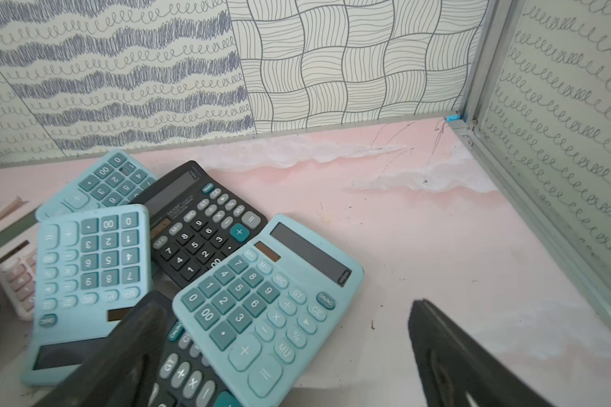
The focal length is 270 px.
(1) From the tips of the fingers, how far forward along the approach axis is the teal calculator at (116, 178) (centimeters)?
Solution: about 24.2 centimeters
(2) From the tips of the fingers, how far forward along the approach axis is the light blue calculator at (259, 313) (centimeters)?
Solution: about 9.1 centimeters
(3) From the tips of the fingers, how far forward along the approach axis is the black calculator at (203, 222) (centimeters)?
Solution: about 20.2 centimeters
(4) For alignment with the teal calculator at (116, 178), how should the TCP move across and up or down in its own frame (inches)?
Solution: 8.8 inches left / 3.3 inches down
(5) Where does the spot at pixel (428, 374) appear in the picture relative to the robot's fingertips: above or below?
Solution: below
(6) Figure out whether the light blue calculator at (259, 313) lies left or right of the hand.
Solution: left
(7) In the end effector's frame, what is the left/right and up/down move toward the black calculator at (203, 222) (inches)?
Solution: 3.9 inches left / 4.7 inches down
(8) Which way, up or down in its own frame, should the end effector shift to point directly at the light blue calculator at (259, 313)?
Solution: down
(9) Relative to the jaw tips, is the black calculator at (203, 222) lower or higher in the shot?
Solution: higher
